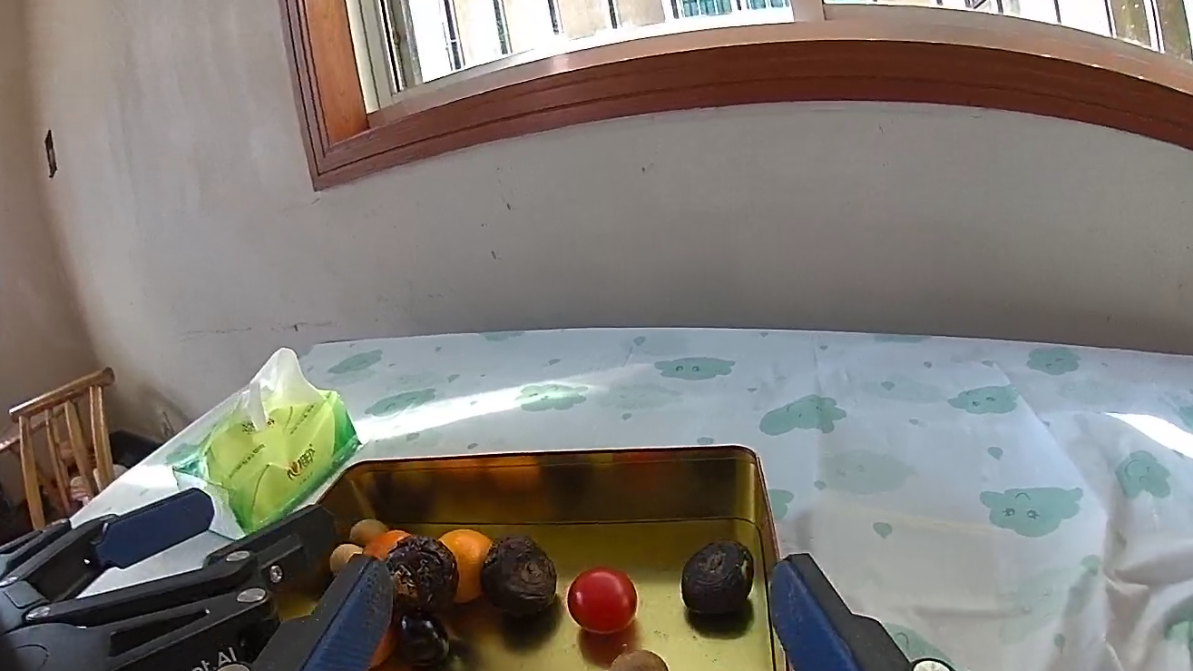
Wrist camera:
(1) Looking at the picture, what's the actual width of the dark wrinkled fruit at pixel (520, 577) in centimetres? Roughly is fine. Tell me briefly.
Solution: Maybe 4 cm.
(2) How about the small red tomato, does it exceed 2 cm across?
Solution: yep
